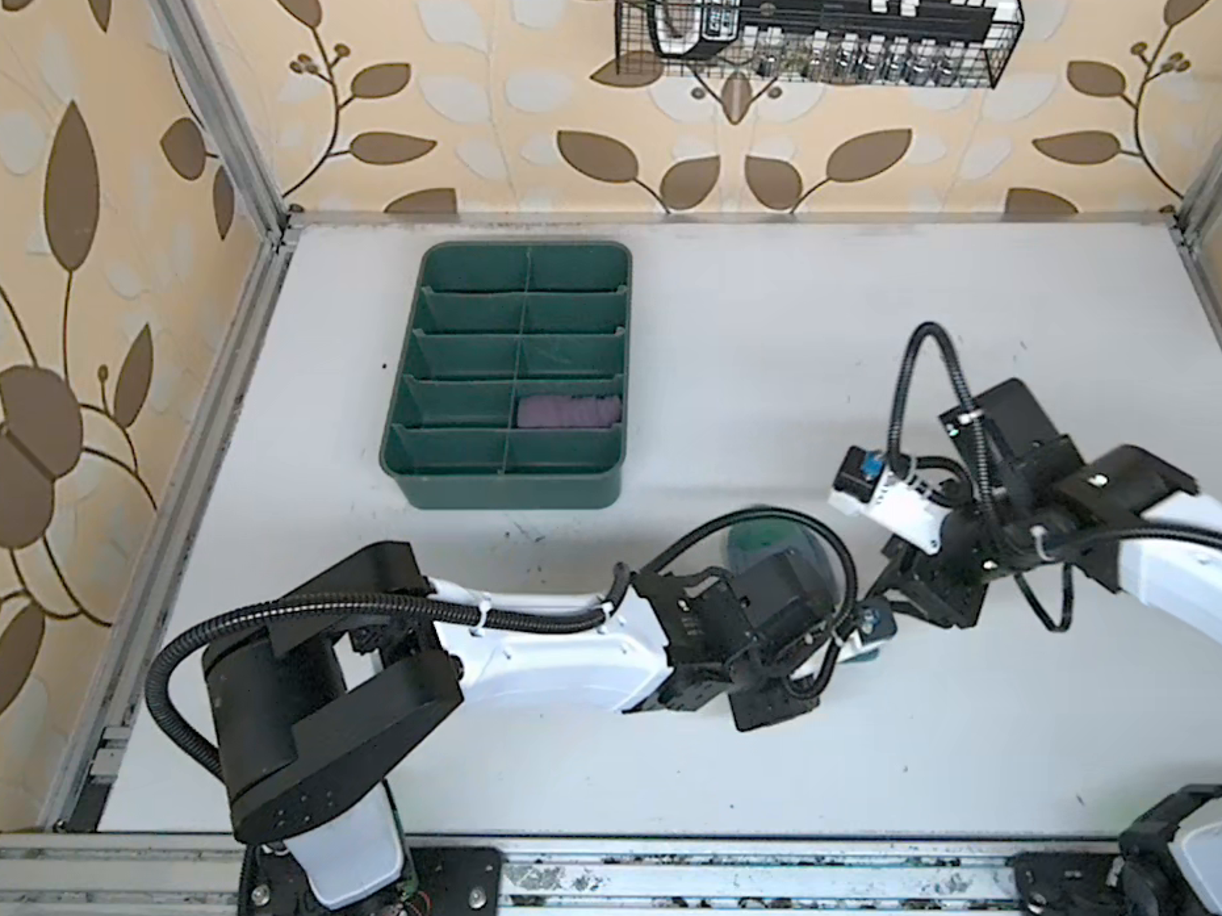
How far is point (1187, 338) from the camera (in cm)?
111.2
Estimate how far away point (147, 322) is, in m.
1.00
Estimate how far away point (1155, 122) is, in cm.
114.9
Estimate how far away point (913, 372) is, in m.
0.71
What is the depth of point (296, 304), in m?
1.17
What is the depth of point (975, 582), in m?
0.72
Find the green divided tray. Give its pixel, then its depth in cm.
(514, 320), 104.8 cm
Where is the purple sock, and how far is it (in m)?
(540, 410), 0.982 m
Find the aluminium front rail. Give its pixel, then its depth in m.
(37, 900), 0.766 m
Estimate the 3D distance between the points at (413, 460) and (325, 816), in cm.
52.2
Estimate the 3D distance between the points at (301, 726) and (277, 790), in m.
0.03
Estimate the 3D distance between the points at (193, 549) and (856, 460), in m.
0.67
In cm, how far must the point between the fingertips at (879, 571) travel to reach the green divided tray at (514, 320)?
46.6
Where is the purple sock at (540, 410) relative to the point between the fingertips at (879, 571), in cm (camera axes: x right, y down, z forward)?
-31.0, -12.1, 16.1
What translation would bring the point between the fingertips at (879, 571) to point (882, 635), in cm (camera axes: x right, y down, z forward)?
-1.5, 2.9, -7.8
